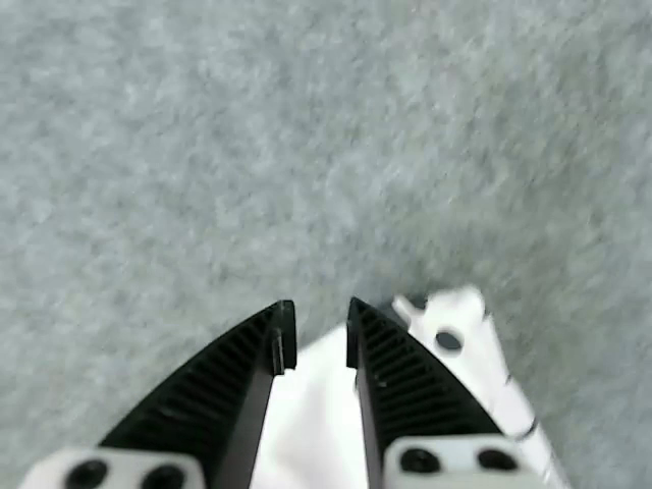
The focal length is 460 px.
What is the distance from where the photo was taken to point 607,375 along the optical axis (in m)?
0.199

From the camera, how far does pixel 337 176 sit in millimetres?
177

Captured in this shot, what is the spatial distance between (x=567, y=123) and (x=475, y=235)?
53 millimetres

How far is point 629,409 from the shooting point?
0.204 m

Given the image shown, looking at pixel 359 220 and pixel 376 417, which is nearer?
pixel 376 417

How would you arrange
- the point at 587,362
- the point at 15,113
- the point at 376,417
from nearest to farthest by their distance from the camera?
the point at 376,417
the point at 15,113
the point at 587,362

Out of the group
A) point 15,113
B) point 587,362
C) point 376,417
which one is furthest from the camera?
point 587,362

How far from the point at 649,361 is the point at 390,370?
161mm

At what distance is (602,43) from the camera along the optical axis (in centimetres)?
16.3

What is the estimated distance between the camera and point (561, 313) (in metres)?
0.196

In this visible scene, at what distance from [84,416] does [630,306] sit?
22.5 centimetres

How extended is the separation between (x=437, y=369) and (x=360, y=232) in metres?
0.089

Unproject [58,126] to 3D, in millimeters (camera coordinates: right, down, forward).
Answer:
(-87, -39, 158)

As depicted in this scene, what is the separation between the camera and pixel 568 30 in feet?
0.534

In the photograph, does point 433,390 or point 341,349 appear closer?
point 433,390

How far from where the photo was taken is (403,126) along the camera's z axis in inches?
6.87

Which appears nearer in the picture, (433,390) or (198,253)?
(433,390)

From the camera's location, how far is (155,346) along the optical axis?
0.185 m

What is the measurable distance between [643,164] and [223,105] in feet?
0.514

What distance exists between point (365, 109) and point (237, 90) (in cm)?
4.6

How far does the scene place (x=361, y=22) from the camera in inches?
6.35

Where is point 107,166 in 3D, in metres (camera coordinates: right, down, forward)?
(-0.073, -0.026, 0.163)

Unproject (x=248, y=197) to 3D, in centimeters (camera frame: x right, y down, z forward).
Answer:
(-2.5, -1.6, 17.4)
